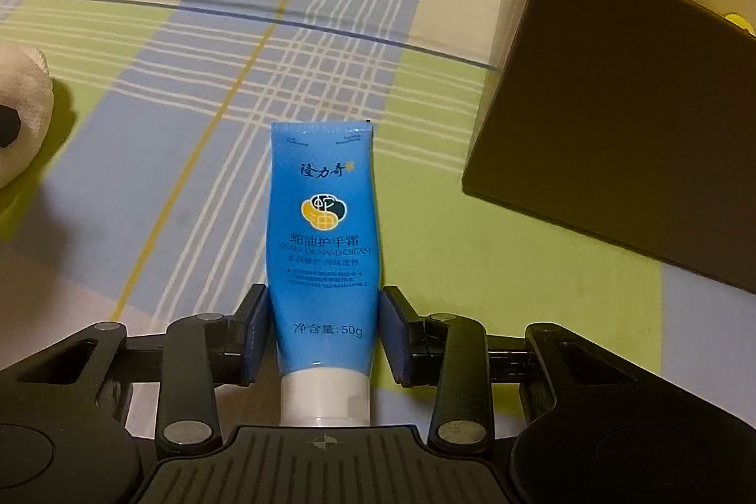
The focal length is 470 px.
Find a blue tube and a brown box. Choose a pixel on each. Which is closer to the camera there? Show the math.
Blue tube: pixel (323, 254), depth: about 15.1 cm
Brown box: pixel (636, 121), depth: about 12.5 cm
Compare the depths: 12.5 < 15.1
Closer to the camera: brown box
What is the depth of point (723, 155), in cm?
11.5
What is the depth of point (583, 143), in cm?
14.4
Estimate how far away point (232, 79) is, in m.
0.234
